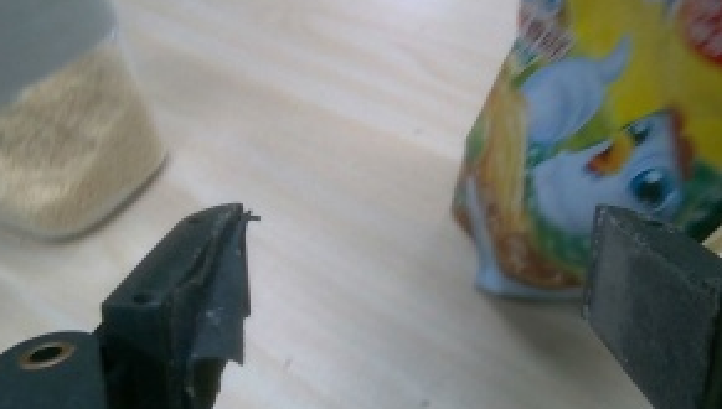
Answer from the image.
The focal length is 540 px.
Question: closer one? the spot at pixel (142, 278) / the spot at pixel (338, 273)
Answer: the spot at pixel (142, 278)

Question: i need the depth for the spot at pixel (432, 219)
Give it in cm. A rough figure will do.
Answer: 21 cm

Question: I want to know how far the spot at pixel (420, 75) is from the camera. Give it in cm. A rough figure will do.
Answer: 28 cm

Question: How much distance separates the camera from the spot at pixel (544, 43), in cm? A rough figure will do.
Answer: 16 cm

